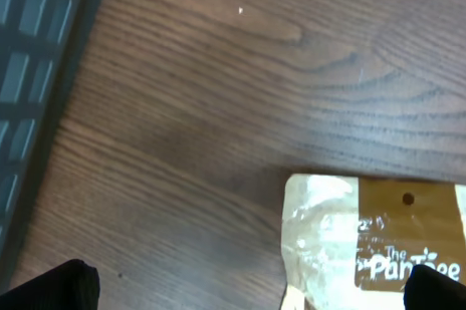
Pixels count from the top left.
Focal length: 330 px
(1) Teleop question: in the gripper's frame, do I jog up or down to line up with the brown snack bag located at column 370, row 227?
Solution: Move the gripper down.
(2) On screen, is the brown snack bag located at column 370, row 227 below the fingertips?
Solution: No.
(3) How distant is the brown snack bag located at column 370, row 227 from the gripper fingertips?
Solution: Around 0.118 m to the brown snack bag.
